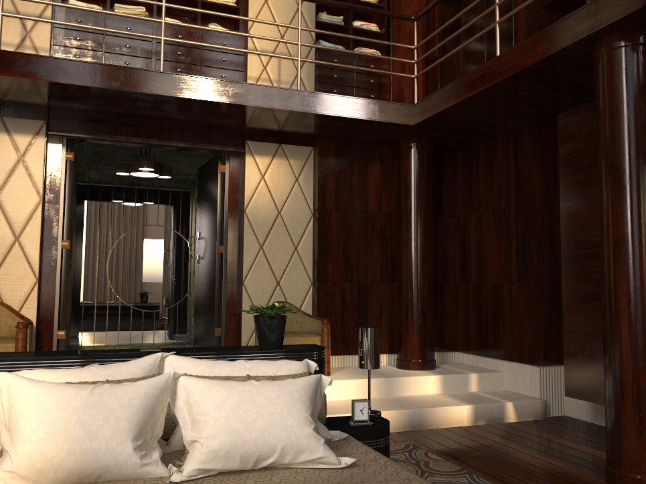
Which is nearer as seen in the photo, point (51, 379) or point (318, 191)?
point (51, 379)

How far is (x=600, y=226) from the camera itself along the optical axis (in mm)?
2993

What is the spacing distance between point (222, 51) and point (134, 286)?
9.02 ft

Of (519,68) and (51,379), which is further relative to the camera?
(519,68)

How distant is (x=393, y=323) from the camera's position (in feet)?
16.9

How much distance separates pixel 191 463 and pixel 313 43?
4.22 meters

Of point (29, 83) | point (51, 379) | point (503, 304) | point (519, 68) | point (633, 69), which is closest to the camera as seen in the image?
point (51, 379)

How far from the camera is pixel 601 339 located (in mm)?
3423

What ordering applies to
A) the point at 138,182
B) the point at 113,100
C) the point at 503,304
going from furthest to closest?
the point at 138,182 > the point at 503,304 > the point at 113,100

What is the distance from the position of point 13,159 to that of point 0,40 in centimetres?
92

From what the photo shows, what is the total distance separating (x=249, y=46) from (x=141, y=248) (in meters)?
2.59

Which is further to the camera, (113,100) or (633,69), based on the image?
(113,100)

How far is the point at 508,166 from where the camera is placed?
4.75m

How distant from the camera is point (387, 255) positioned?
17.0 feet

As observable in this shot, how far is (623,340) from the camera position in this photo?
2.82 metres

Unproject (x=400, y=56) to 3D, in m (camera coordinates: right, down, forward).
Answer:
(0.73, -1.73, 5.53)

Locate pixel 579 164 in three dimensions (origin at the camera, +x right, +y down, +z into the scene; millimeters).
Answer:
(1571, -478, 3628)

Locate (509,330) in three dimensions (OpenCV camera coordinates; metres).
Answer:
(1.47, 0.70, 4.67)

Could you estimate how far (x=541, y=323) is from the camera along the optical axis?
441 centimetres

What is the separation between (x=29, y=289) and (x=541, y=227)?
3779 mm

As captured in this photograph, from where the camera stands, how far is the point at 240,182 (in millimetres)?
4989

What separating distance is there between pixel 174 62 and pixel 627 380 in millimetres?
3919

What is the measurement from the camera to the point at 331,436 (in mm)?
2182
